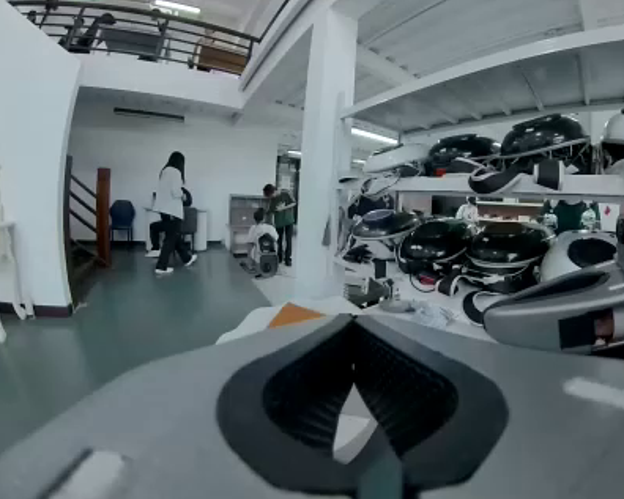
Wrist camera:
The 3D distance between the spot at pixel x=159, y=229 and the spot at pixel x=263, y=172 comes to 2.2 meters.
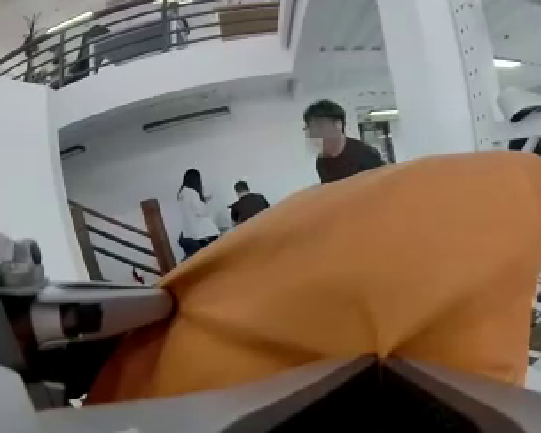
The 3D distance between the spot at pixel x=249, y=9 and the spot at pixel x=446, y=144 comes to 3.4 meters.
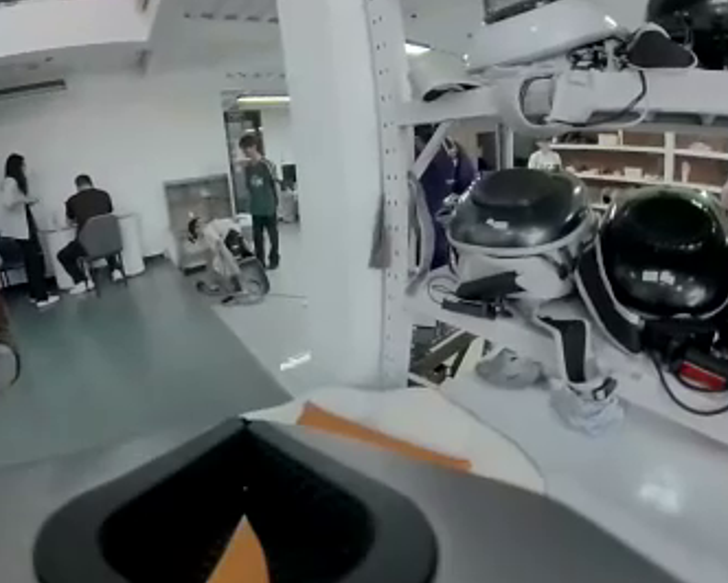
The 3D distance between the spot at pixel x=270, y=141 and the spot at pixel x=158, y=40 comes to 2.5 meters.
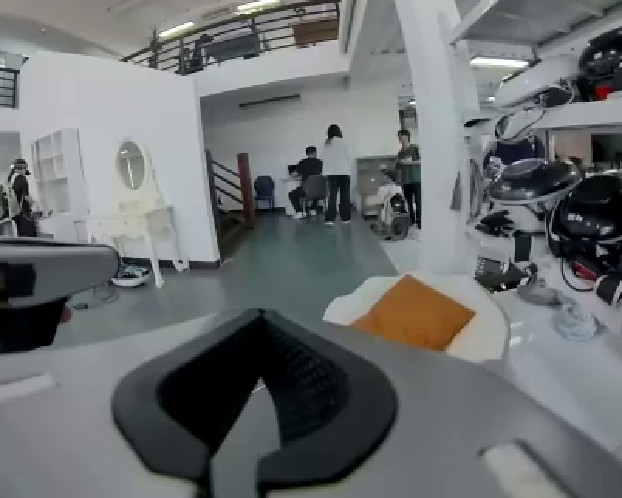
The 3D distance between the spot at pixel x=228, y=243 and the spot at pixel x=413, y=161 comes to 3.3 meters.
